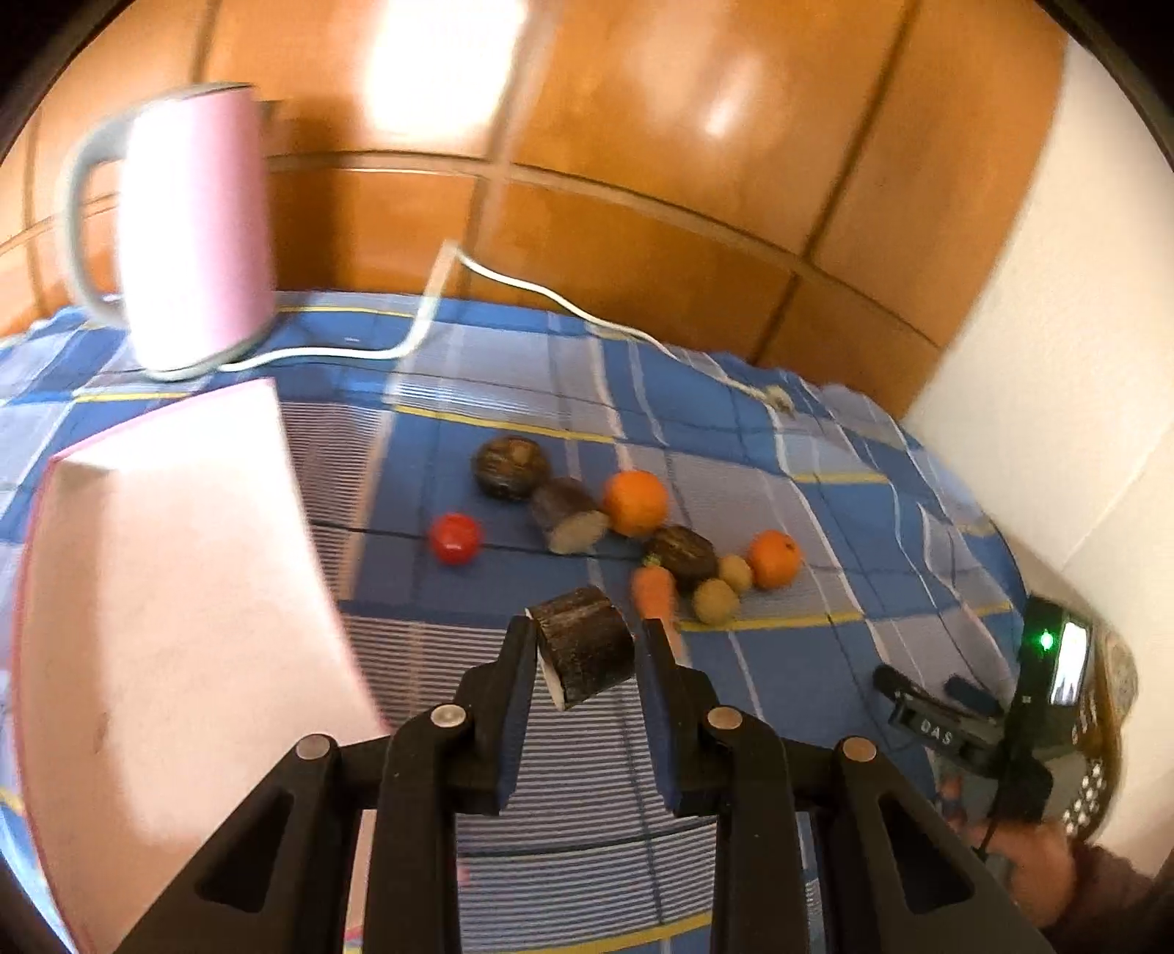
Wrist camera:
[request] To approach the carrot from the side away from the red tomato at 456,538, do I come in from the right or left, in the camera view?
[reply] right
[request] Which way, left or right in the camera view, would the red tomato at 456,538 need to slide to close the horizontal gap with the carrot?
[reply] right
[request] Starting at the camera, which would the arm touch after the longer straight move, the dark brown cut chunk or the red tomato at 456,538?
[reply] the red tomato
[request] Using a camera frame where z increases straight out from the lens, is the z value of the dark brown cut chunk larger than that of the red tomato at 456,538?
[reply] no
